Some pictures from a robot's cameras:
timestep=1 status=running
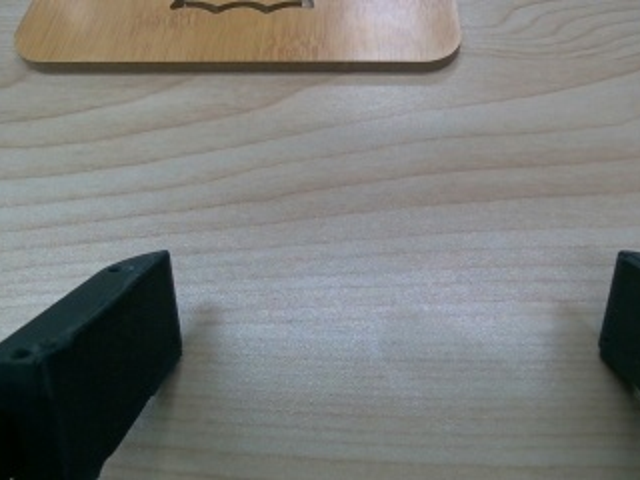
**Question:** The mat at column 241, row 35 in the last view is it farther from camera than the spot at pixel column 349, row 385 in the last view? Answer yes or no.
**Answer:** yes

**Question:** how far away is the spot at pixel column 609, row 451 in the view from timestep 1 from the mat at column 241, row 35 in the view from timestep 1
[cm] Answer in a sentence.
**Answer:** I get 14.6 centimeters.

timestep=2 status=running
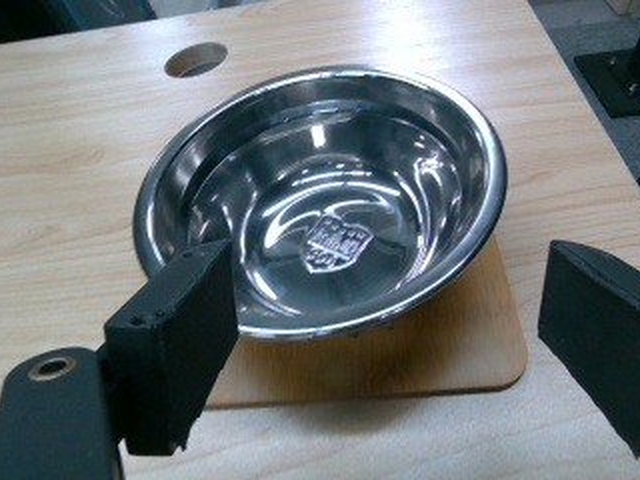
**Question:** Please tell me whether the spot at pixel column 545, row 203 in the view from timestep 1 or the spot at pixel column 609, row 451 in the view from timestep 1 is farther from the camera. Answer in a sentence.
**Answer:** The spot at pixel column 545, row 203 in the view from timestep 1 is further.

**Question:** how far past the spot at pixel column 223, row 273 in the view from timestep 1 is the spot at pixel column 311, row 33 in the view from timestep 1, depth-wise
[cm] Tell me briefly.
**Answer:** About 3.1 centimeters further away.

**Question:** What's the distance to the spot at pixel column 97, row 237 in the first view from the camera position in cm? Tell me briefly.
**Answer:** Somewhere near 11.2 centimeters.

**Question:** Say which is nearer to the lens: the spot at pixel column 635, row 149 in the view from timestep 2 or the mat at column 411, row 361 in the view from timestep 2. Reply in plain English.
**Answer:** the mat at column 411, row 361 in the view from timestep 2

